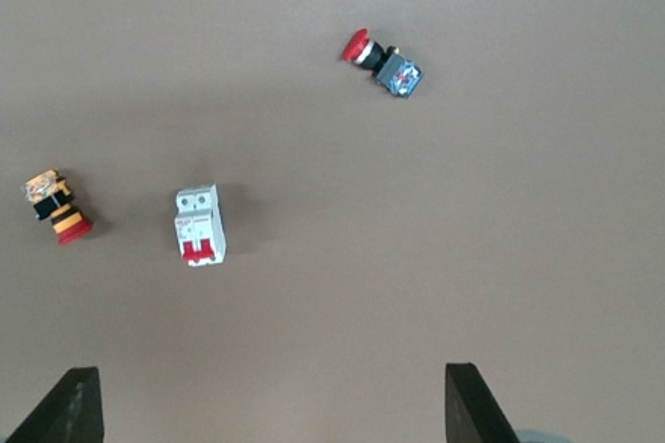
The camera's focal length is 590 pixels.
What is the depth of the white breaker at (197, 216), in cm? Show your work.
Real size ≈ 7.9 cm
Endpoints: (192, 188), (206, 263)
Size in the image = sqrt((206 - 192)^2 + (263 - 188)^2) = 76 px
Distance = focal length * real size / size in the image = 590 * 7.9 / 76 = 61.3 cm
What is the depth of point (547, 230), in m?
0.651
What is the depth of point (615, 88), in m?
0.619
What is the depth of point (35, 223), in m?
0.634
